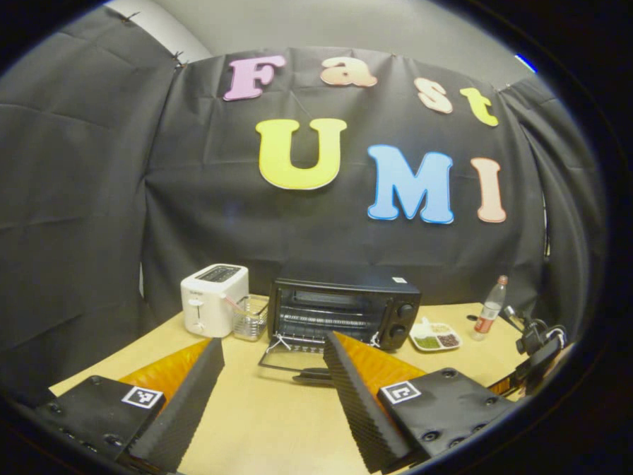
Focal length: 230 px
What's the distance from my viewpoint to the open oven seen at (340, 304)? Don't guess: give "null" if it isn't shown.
about 671 mm

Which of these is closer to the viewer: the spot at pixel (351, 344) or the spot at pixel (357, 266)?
the spot at pixel (351, 344)

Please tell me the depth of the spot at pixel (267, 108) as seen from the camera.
about 782 mm

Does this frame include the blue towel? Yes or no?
no

